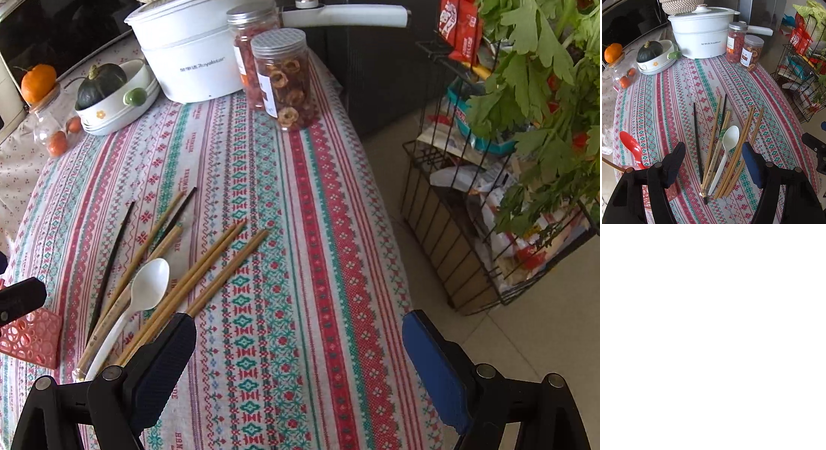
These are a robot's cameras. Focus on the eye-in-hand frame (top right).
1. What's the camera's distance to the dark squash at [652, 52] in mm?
About 272 millimeters
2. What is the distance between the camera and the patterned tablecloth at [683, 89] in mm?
About 302 millimeters
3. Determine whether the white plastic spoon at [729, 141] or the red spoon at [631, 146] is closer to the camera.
The red spoon
